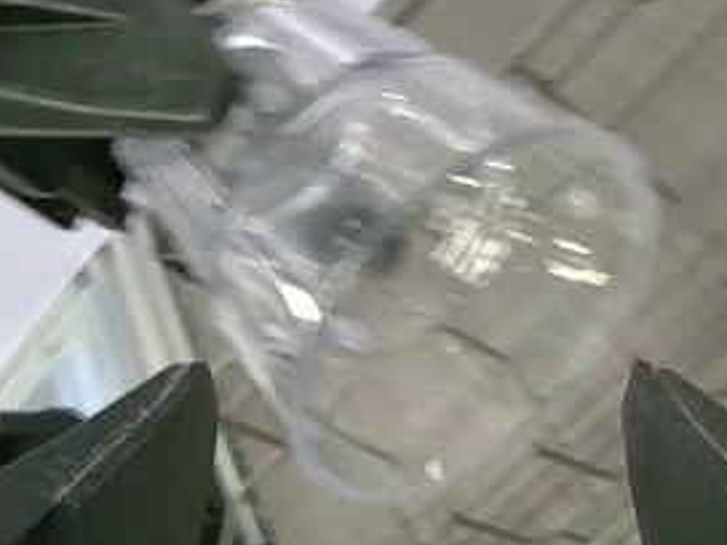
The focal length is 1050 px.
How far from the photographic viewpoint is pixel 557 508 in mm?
483

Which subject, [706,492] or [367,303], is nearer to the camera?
[706,492]

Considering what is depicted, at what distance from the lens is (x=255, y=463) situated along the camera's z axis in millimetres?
640

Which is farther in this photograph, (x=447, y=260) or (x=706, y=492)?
(x=447, y=260)

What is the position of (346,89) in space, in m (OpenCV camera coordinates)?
(-0.003, -0.034, 0.194)

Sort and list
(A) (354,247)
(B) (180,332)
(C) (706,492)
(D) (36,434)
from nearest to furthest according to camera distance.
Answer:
(C) (706,492) → (A) (354,247) → (D) (36,434) → (B) (180,332)

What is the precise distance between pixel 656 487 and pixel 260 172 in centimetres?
10.1

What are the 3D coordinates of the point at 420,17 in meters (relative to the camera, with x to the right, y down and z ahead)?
(0.039, -0.170, 0.695)

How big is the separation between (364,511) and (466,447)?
0.37 meters

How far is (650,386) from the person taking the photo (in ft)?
0.45

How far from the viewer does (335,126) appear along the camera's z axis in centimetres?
19.3

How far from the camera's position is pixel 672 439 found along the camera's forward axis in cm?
12.3

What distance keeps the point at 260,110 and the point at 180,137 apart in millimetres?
16

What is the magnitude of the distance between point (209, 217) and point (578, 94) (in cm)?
39.8

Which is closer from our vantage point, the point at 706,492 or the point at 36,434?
the point at 706,492

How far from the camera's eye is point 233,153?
20.3 centimetres

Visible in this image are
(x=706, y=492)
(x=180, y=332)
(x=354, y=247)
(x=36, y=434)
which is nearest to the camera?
(x=706, y=492)

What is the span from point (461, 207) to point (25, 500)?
10.6 cm

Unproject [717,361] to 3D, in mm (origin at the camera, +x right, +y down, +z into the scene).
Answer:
(156, 39, 452)

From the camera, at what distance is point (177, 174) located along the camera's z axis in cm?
21.5

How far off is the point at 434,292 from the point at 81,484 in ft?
0.34

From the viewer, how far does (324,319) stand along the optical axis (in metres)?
0.20

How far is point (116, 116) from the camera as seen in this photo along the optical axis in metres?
0.20
